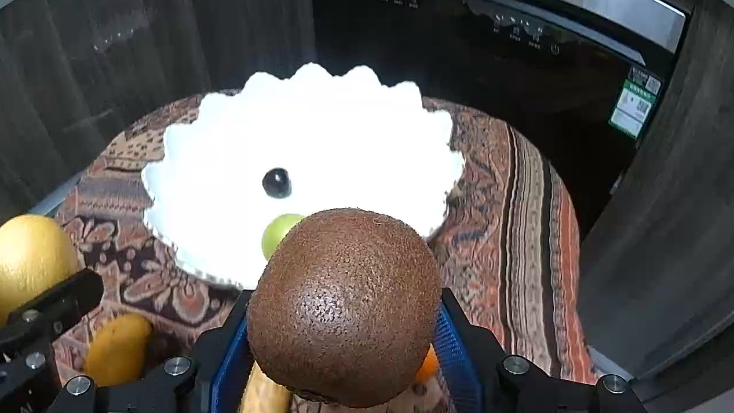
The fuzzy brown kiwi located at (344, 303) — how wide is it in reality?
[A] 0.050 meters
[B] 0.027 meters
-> A
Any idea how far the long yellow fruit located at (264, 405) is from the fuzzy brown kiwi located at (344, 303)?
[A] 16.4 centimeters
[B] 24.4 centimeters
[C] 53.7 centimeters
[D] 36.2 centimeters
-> A
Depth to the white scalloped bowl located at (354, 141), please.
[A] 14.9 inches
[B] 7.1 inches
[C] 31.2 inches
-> A
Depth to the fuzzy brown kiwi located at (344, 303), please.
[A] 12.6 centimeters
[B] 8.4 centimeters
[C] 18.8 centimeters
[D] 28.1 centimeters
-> B
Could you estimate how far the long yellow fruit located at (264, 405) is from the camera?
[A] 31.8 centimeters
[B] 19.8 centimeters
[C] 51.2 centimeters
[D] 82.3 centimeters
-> B
